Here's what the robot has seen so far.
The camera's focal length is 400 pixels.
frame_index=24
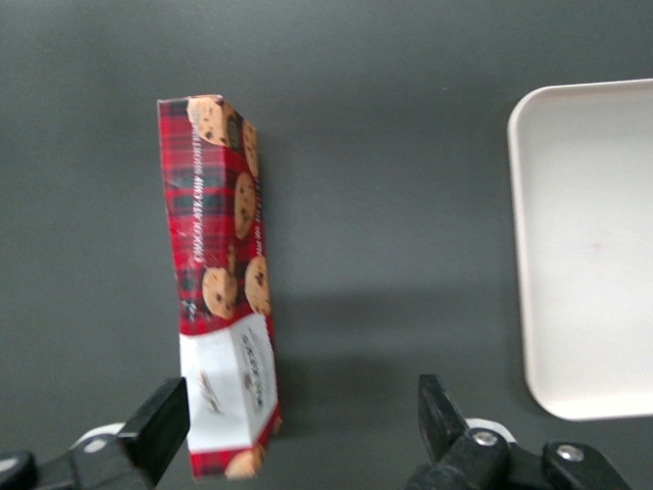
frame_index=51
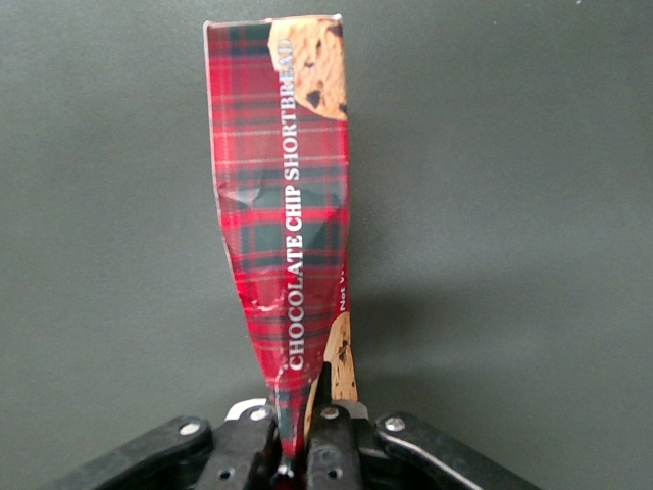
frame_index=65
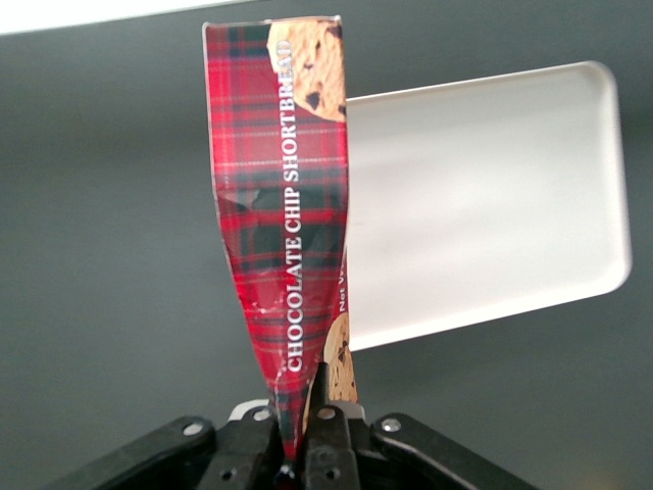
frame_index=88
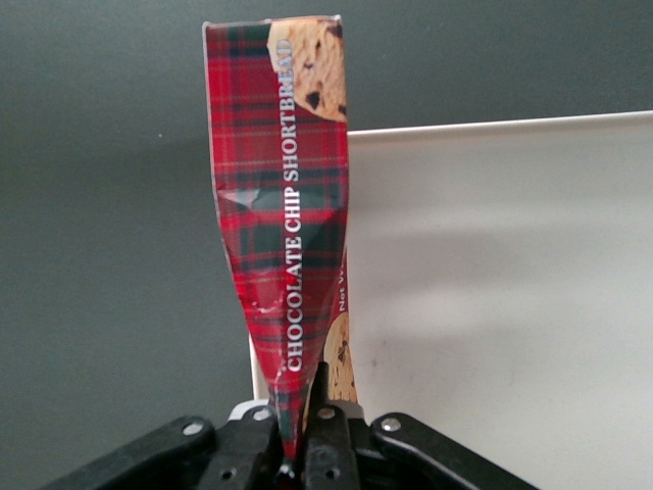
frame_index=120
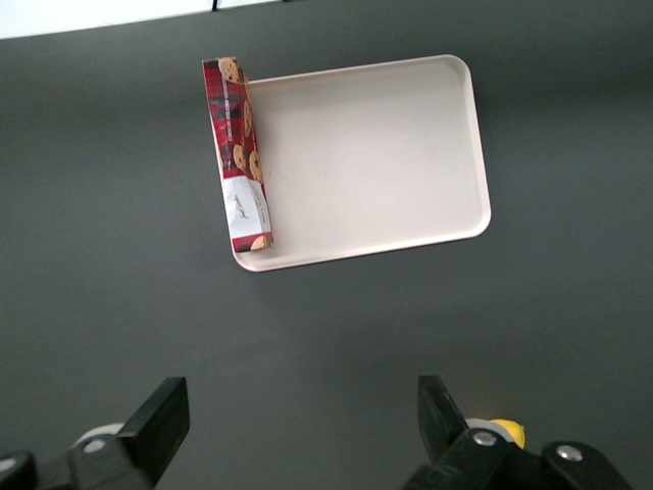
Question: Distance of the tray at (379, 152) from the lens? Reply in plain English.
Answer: The depth at the tray at (379, 152) is 55.0cm.

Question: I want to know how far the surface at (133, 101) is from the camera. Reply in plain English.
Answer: The z-distance from the camera to the surface at (133, 101) is 53.0cm.

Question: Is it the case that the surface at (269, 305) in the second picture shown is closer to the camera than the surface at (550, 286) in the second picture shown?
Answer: Yes.

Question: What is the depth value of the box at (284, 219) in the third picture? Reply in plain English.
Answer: Relative to the camera, the box at (284, 219) in the third picture sits at a depth of 8.7cm.

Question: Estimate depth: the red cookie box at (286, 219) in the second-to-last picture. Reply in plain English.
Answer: From where the picture was taken, the red cookie box at (286, 219) in the second-to-last picture is about 9.3cm away.

